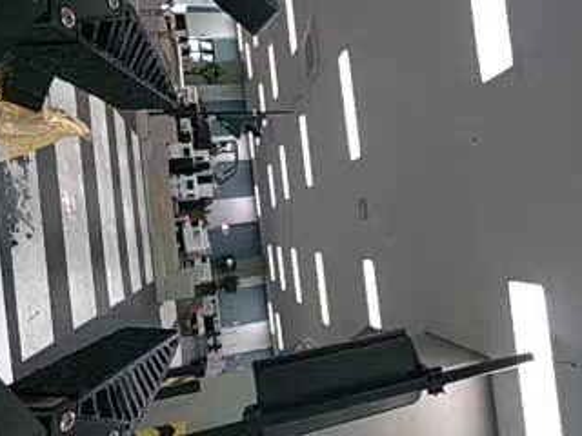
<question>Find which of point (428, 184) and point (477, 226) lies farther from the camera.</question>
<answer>Farther: point (428, 184)</answer>
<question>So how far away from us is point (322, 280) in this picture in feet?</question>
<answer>The depth is 21.9 ft.</answer>
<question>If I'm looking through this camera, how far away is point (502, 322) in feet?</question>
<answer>7.5 ft.</answer>
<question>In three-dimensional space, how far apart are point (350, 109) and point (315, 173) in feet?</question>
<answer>About 7.1 ft apart.</answer>
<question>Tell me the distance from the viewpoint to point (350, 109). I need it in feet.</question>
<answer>Close to 14.8 ft.</answer>
